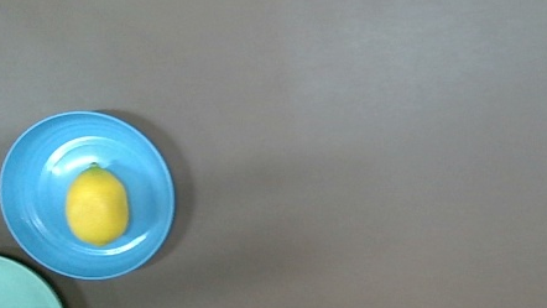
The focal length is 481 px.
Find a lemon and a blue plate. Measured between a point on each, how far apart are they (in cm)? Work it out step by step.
Lemon: at (97, 205), depth ≈ 51.1 cm
Blue plate: at (146, 170), depth ≈ 55.4 cm
Offset across the image ≈ 5.2 cm
Depth offset = 55.4 − 51.1 = 4.3 cm
Distance = √(offset across the image² + depth offset²) = √(5.2² + 4.3²) = 6.7 cm
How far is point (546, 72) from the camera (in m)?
0.564
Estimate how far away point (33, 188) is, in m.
0.550
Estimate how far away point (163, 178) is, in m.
0.551
